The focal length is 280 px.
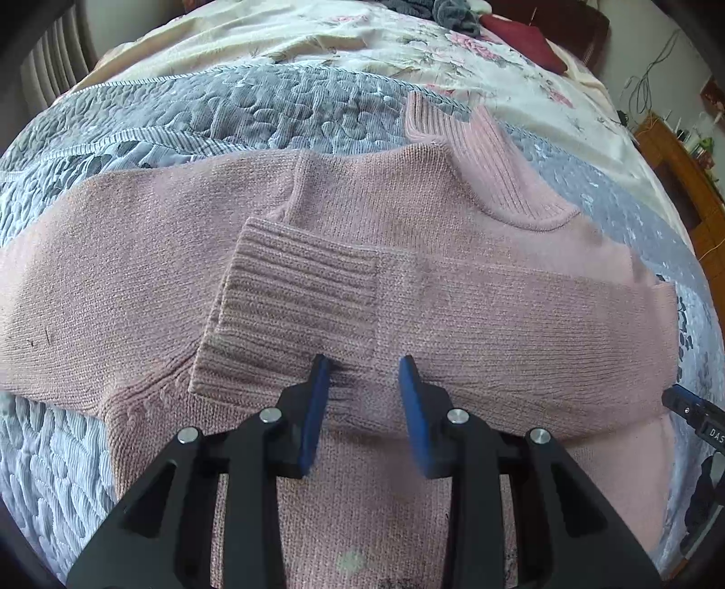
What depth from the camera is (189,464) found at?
0.172 feet

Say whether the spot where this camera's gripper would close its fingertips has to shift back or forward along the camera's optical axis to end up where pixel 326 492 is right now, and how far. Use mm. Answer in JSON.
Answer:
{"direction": "back", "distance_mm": 37}

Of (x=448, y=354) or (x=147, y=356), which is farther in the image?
(x=448, y=354)

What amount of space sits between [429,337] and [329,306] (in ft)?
0.17

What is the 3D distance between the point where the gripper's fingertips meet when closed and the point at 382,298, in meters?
0.04

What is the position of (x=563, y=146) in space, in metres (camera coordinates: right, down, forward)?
(0.294, -0.224, 0.288)

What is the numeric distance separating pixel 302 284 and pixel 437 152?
0.392 feet

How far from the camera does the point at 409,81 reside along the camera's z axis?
9.81 inches

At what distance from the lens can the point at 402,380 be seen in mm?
112

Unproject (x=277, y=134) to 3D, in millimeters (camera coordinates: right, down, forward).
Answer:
(-68, -130, 186)

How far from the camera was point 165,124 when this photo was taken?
0.473ft

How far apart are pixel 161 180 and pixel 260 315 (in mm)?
122

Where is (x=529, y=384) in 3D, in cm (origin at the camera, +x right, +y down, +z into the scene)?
(9.6, 5.0, 13.6)

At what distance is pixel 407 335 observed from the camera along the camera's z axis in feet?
0.45

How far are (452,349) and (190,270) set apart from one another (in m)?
0.14

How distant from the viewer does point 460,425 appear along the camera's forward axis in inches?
2.88

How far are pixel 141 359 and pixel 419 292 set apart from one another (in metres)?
0.15

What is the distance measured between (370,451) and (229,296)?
0.09 metres

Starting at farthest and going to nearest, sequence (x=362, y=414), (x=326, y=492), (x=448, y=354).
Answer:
1. (x=448, y=354)
2. (x=362, y=414)
3. (x=326, y=492)

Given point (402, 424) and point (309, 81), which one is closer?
point (402, 424)

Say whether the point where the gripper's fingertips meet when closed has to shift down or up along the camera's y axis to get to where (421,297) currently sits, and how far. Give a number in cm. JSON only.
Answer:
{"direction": "up", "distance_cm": 3.5}

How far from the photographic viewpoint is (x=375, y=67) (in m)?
0.24

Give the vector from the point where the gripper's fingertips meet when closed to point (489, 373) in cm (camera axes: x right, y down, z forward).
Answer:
(6.8, 0.6, 0.5)

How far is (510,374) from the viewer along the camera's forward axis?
13.7 cm

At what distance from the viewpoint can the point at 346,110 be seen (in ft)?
0.68

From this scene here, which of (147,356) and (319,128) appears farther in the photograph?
(319,128)

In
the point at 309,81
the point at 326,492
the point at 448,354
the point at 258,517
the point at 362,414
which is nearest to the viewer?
the point at 258,517
